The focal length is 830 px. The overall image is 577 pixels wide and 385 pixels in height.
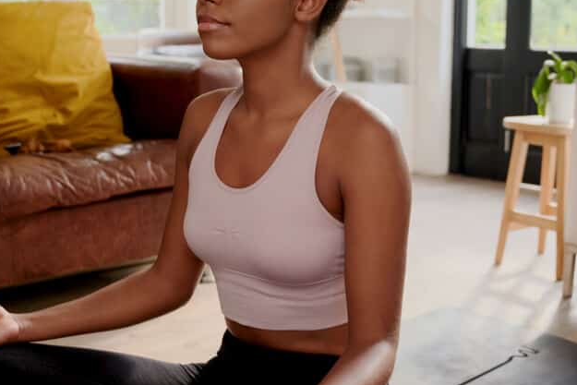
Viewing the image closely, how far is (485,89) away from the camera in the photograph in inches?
182

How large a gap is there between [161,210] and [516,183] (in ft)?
3.97

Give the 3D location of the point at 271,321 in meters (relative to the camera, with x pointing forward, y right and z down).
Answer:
(1.08, -0.02, 0.17)

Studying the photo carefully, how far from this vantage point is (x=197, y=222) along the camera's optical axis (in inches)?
43.5

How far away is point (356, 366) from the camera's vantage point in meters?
0.92

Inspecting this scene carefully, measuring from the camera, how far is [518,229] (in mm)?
3102

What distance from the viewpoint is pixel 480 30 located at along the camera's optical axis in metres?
4.67

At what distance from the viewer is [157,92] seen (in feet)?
9.14

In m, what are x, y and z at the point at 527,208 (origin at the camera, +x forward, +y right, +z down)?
(3.85, 1.11, 0.07)

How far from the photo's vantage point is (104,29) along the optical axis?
508 cm

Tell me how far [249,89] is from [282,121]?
0.22 ft

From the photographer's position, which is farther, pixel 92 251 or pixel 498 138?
pixel 498 138

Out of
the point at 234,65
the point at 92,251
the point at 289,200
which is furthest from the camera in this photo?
the point at 234,65

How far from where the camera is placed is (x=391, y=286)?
0.97 metres

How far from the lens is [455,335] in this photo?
2.15 meters

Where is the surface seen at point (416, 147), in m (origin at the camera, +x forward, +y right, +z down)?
(4.88, 0.76, -0.27)

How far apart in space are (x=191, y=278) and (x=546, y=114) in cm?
188

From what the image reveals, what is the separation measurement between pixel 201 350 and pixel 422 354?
0.54 m

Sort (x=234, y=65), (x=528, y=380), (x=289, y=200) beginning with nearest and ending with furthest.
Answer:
(x=289, y=200) < (x=528, y=380) < (x=234, y=65)

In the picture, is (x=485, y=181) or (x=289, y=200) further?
(x=485, y=181)

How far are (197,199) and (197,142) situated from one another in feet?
0.37

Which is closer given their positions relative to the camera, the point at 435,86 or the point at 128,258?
the point at 128,258

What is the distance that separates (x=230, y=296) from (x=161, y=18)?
448 centimetres
